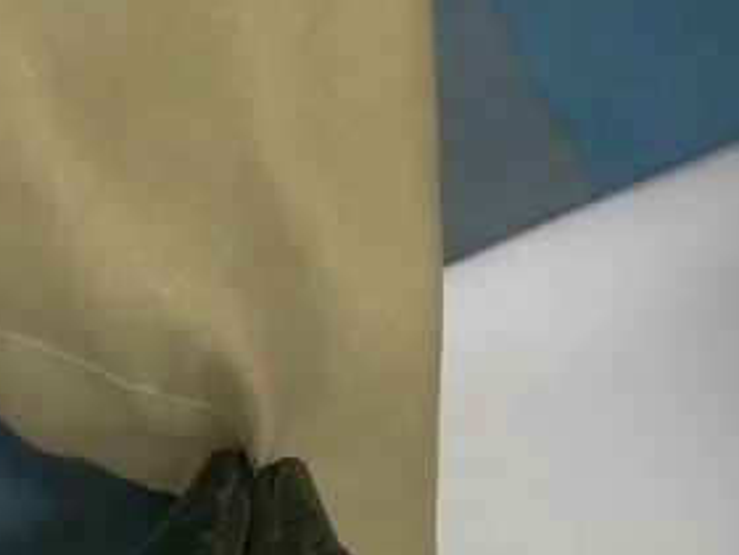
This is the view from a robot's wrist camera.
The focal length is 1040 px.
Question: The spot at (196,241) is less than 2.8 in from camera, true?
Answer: Nope.

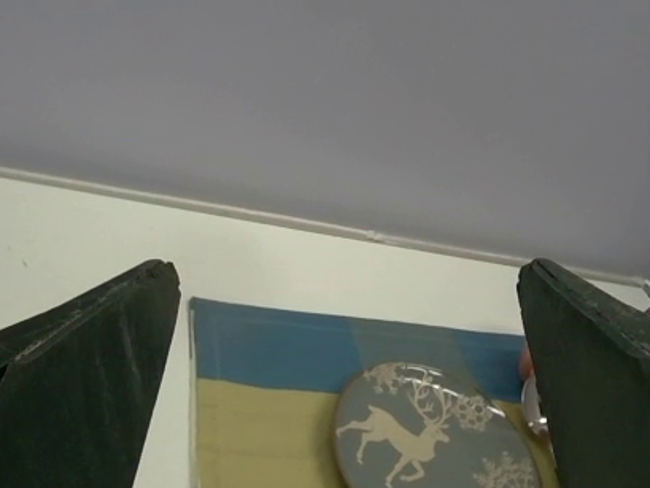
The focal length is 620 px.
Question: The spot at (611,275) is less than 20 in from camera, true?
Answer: Nope.

